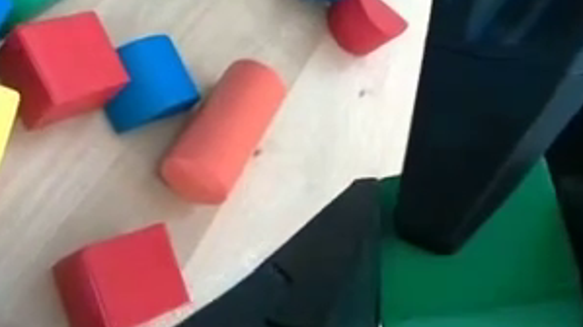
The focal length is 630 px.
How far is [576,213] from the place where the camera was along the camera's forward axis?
88mm

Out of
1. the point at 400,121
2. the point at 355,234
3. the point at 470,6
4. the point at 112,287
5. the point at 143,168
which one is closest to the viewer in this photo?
the point at 355,234

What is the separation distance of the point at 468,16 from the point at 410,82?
0.912 feet

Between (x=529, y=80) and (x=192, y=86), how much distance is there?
0.629 feet

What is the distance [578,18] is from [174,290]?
0.568 feet

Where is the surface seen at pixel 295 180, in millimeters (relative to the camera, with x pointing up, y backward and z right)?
(-8, -315, 3)

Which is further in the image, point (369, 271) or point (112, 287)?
point (112, 287)

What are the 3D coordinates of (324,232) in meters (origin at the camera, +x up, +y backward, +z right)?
(-0.009, -0.084, 0.005)

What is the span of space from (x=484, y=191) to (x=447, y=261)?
0.49 inches

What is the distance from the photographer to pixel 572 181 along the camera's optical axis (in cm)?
9.6

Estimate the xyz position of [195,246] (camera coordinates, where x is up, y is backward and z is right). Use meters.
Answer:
(-0.033, -0.276, -0.037)

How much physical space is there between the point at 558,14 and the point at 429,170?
0.037m

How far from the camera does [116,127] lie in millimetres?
268

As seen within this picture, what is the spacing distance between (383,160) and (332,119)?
0.040 meters

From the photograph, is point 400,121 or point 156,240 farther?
point 400,121

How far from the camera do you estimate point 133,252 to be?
9.05 inches

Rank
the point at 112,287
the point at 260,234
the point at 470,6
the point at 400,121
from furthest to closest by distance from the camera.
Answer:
1. the point at 400,121
2. the point at 260,234
3. the point at 112,287
4. the point at 470,6

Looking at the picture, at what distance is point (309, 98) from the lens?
1.101 feet

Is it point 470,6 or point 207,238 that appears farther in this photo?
point 207,238

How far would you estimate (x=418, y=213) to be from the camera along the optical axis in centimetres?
10.1

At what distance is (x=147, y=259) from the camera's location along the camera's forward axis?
231 millimetres

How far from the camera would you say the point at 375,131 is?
35.7 cm

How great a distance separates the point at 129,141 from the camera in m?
0.272
